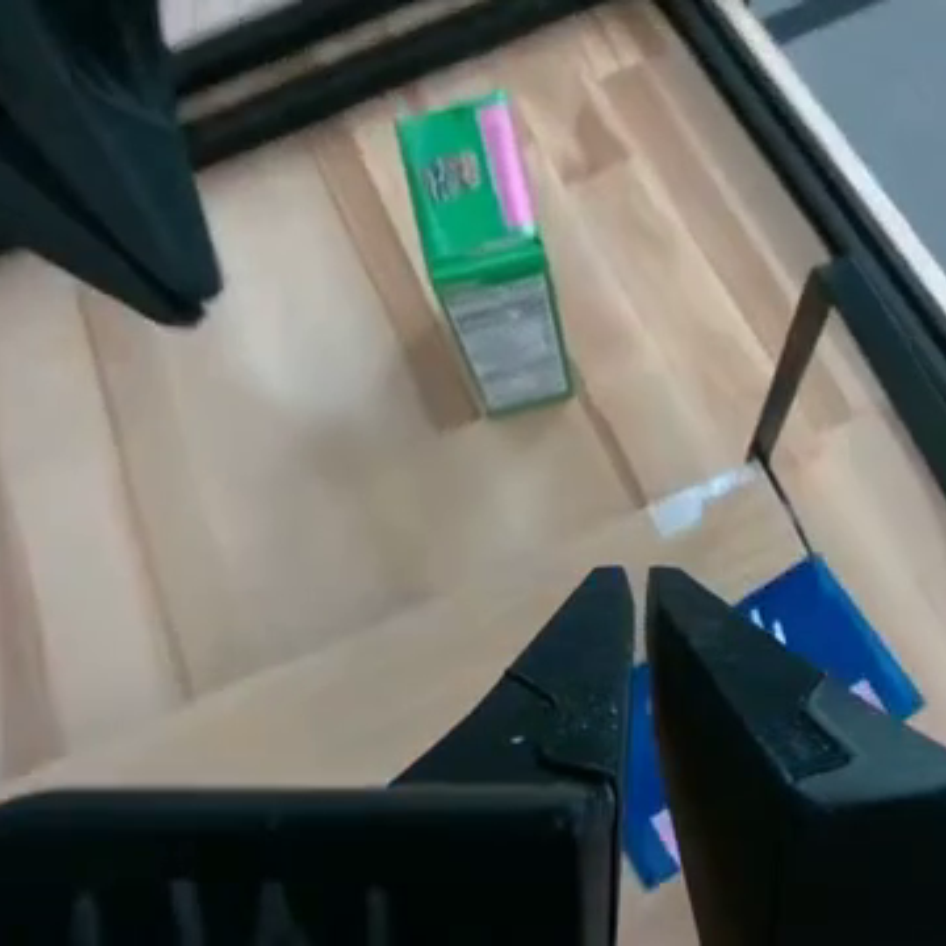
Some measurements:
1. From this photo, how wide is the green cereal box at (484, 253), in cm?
roughly 3.8 cm
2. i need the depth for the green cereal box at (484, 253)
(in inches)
Depth: 11.3 in.
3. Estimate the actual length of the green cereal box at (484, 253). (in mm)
I make the green cereal box at (484, 253) about 130 mm.
